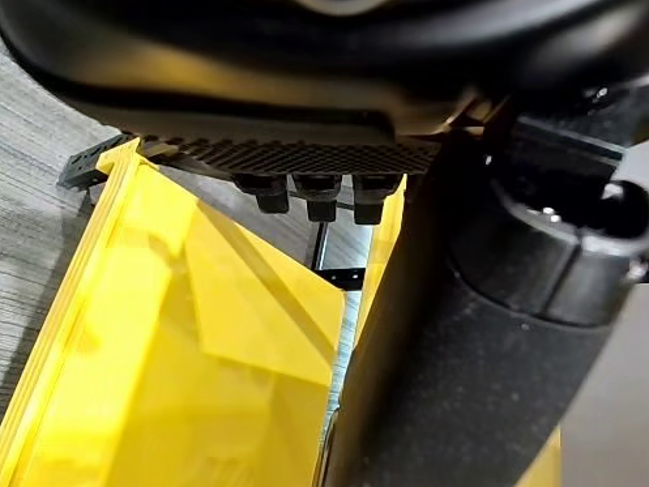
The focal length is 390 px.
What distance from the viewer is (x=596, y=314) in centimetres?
5.8

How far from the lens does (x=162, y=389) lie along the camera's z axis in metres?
0.454

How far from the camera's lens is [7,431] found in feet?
1.281

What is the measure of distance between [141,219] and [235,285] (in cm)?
13.6

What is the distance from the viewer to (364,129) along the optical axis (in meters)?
0.060

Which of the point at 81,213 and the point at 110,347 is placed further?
the point at 81,213

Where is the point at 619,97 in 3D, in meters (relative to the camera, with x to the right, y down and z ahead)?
(0.039, -0.019, 0.049)

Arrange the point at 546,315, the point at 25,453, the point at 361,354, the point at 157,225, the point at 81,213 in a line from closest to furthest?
the point at 546,315, the point at 361,354, the point at 25,453, the point at 157,225, the point at 81,213

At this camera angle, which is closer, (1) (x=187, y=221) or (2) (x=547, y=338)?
(2) (x=547, y=338)

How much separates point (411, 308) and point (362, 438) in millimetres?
35

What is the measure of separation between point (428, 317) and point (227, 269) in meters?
0.475

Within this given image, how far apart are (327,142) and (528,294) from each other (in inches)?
1.62

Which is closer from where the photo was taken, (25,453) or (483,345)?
(483,345)

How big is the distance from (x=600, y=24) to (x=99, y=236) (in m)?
0.477

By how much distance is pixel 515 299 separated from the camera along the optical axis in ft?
0.194

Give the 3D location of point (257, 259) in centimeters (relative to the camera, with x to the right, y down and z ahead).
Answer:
(-9.1, 2.2, 55.3)

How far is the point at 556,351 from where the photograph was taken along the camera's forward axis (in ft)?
0.201

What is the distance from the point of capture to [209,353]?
0.494m

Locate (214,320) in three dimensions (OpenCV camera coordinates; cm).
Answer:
(-13.5, 9.6, 50.2)

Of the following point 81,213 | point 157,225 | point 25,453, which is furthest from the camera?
point 81,213

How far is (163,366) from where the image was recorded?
1.503 ft

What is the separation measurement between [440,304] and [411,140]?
0.030 metres

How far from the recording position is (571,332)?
0.195ft
